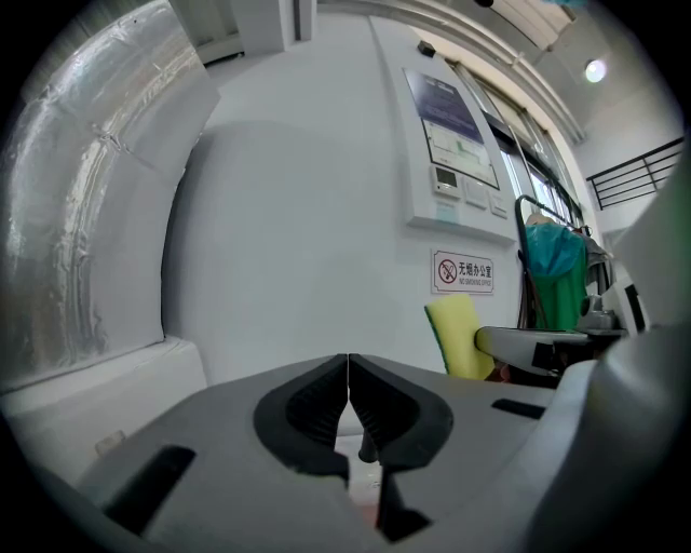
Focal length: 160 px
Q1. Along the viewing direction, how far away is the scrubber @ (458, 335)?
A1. Maybe 137 millimetres.

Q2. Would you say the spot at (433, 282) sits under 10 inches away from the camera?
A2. no

